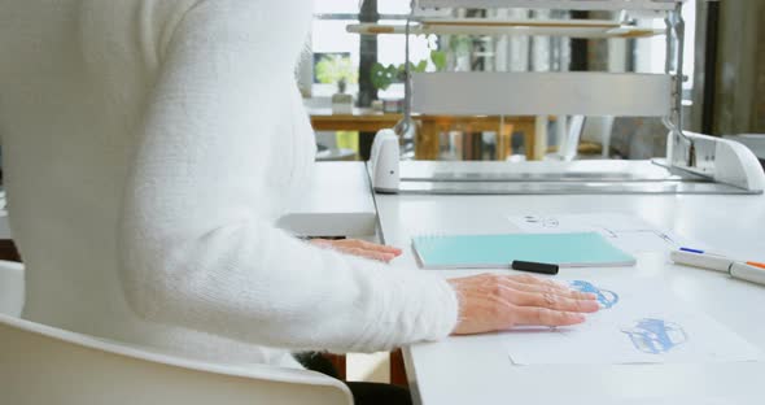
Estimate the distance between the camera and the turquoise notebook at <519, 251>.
1.3 metres
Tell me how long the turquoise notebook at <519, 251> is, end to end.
0.2 metres
